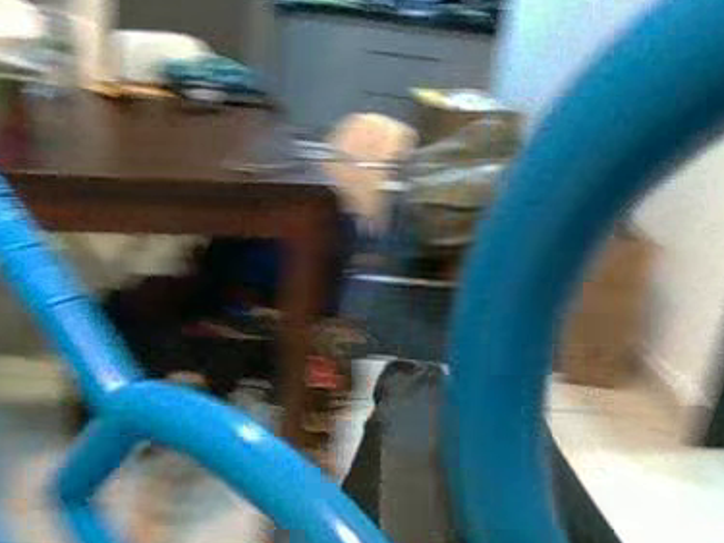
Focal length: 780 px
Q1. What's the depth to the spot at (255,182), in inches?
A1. It's 36.3 inches away.

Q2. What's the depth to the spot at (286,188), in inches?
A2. It's 36.5 inches away.

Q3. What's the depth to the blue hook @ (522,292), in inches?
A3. It's 2.0 inches away.

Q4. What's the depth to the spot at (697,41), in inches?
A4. It's 2.3 inches away.

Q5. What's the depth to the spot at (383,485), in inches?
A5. It's 3.2 inches away.

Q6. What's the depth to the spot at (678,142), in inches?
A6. It's 2.3 inches away.

